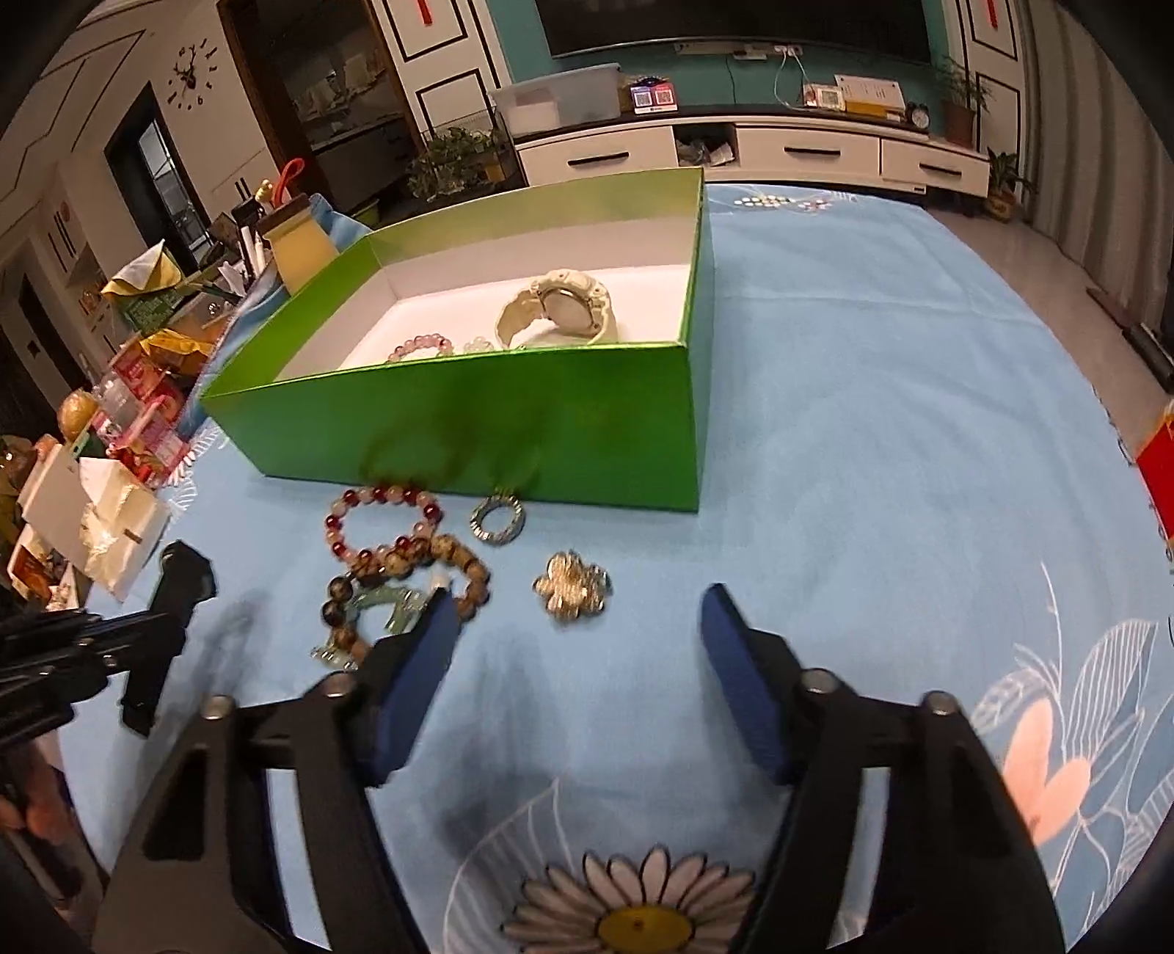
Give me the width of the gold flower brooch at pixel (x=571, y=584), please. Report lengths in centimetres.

Roughly 2.3 centimetres.

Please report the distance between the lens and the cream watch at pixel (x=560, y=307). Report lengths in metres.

Roughly 0.233 metres.

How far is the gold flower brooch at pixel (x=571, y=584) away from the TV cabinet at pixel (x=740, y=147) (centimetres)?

Roughly 179.1 centimetres.

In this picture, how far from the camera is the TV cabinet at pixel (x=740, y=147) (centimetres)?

Roughly 127.1 centimetres.

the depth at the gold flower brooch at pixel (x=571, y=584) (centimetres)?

Roughly 14.2 centimetres.

